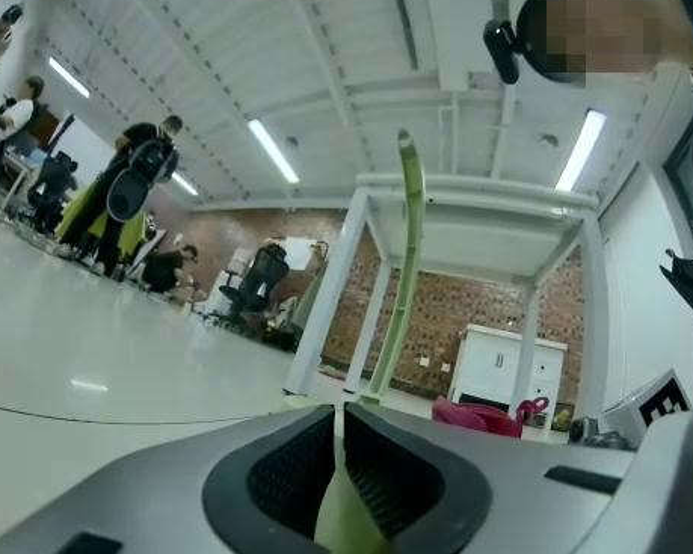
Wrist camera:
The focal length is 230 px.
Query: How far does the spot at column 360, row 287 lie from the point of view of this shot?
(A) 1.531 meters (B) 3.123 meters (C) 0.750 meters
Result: B
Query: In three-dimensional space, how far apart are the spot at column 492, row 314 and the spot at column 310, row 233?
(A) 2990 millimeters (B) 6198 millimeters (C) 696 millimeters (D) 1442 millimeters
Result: A
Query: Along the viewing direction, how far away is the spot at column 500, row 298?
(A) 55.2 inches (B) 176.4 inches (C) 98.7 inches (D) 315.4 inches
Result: C
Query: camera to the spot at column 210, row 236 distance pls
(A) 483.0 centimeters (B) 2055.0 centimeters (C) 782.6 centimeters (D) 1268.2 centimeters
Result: A
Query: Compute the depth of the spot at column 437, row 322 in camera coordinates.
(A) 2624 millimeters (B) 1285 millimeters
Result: A
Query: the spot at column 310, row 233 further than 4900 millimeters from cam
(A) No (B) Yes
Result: A
